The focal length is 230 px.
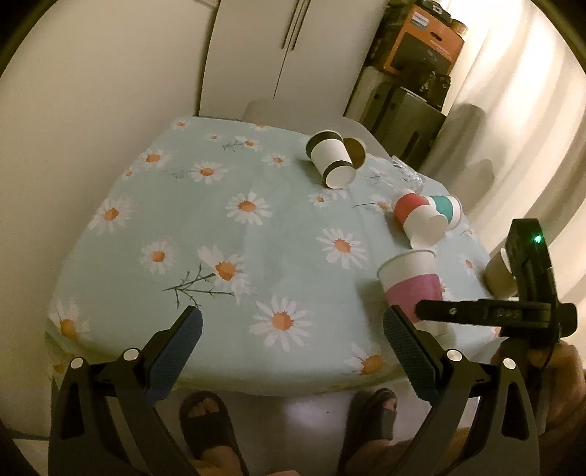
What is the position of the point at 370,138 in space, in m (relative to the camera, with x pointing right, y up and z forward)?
(0.301, 0.423, 0.794)

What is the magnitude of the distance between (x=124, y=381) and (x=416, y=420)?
0.84 metres

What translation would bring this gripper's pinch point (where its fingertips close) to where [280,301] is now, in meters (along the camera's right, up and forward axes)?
(-0.014, -0.020, 0.085)

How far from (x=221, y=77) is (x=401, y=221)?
4.867ft

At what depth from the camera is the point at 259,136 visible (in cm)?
43.9

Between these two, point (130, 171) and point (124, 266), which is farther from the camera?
point (130, 171)

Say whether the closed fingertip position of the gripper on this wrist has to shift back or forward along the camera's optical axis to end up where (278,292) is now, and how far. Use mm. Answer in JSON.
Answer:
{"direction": "forward", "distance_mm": 91}

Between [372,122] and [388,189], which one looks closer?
[388,189]

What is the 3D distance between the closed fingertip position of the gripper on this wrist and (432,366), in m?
0.09

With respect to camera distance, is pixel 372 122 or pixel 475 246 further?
pixel 372 122

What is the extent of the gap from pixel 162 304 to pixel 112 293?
0.06 metres

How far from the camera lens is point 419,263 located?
0.699ft

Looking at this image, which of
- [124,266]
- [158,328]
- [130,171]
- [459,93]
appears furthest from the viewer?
[459,93]

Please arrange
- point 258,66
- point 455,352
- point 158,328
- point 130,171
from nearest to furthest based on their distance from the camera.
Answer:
1. point 455,352
2. point 158,328
3. point 130,171
4. point 258,66

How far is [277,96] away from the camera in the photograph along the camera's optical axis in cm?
128.4

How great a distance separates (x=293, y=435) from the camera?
1.374 feet

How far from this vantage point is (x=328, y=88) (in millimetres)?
1252

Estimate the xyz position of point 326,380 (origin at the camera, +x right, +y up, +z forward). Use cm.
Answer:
(2.9, -12.5, 18.1)

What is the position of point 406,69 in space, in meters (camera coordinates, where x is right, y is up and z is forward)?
(0.618, 0.968, 0.848)

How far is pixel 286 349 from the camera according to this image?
0.19m

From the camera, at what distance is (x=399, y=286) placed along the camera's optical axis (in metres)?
0.22

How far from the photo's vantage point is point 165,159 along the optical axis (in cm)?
31.2

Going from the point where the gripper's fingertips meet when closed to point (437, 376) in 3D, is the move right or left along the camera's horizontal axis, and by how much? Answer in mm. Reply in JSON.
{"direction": "right", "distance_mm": 51}

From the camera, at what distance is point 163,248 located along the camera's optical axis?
21.4cm

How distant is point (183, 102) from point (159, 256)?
131.4 centimetres

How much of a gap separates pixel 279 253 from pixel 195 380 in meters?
0.16

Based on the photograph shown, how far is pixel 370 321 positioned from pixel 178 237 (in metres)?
0.23
